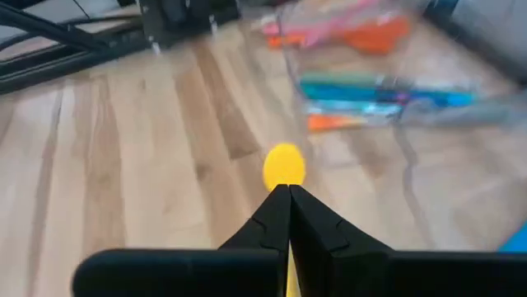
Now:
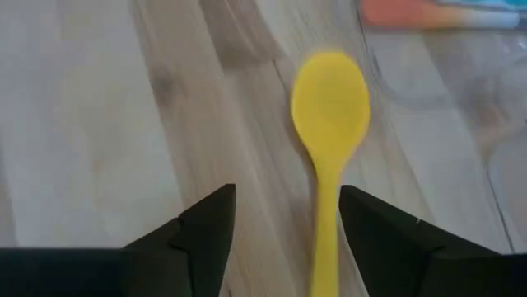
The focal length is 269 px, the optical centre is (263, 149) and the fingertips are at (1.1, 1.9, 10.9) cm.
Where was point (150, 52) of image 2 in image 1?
[195, 153]
